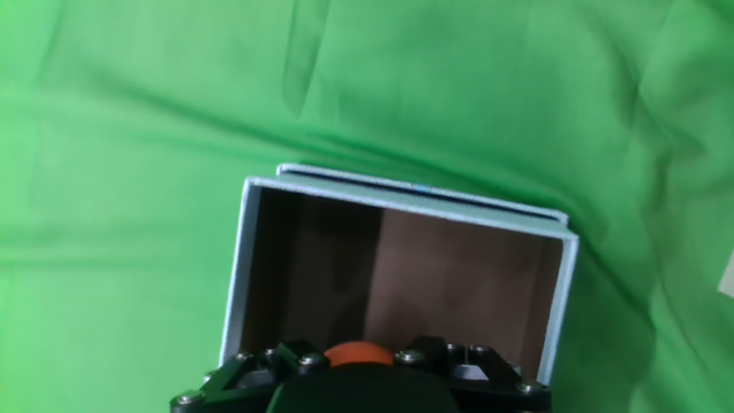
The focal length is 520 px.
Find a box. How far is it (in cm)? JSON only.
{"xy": [381, 259], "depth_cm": 30.0}
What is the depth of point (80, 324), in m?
0.343
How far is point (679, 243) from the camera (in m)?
0.270
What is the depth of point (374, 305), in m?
0.302
